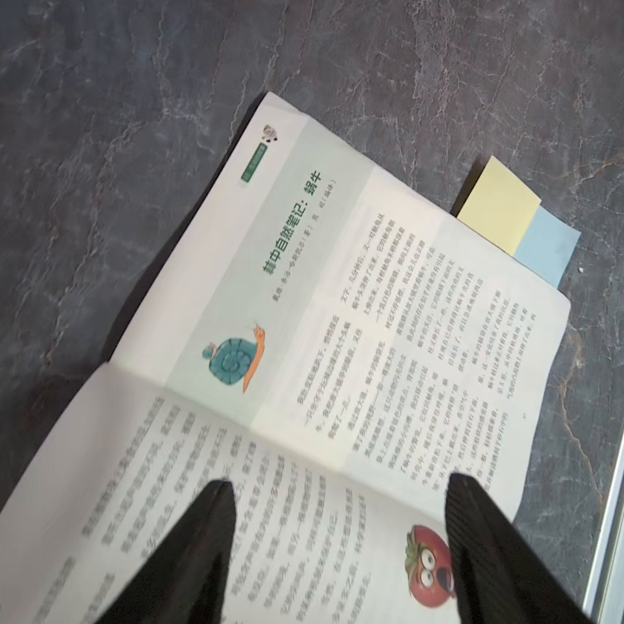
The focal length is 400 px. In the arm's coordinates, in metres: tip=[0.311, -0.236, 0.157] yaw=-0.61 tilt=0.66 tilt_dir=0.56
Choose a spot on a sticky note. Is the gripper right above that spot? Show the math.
Sticky note: pixel (497, 211)
Going straight down, the gripper lands at: (270, 395)
Error right in the picture ≈ 0.162 m
Error up in the picture ≈ 0.114 m
Picture right, in the arm's axes = (cos(yaw), sin(yaw)) = (cos(-0.61), sin(-0.61)) = (0.820, -0.573)
Picture up, in the arm's axes = (-sin(yaw), cos(yaw)) = (0.573, 0.820)
Move = error right × picture right + error up × picture up = 0.162 × (0.820, -0.573) + 0.114 × (0.573, 0.820) = (0.198, 0.001) m
Target = tip + move = (0.311, -0.236) + (0.198, 0.001) = (0.509, -0.235) m
Length of the move = √(0.198² + 0.001²) = 0.198 m
Lined up (within 0.02 m)? 0.198 ≥ 0.02, so no
